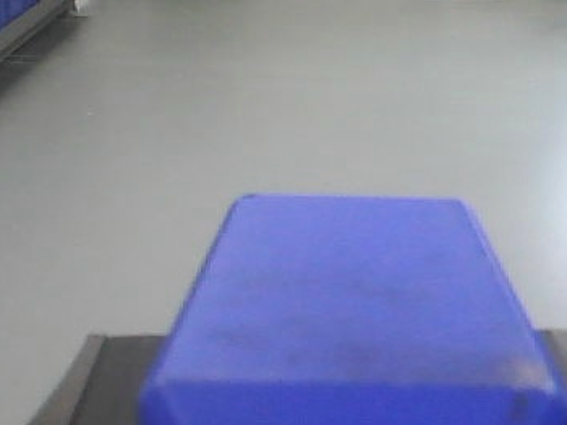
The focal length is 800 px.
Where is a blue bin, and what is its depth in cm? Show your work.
Location: (355, 401)
Endpoints: (143, 390), (564, 390)
Size in pixels = 564 − 143 = 421 px
Actual size ≈ 3.9 cm
Distance = focal length × actual size / size in pixels = 800 × 3.9 / 421 = 7.4 cm
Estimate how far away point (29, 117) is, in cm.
255.1
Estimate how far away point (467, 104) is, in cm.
268.9
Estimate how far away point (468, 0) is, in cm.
376.8
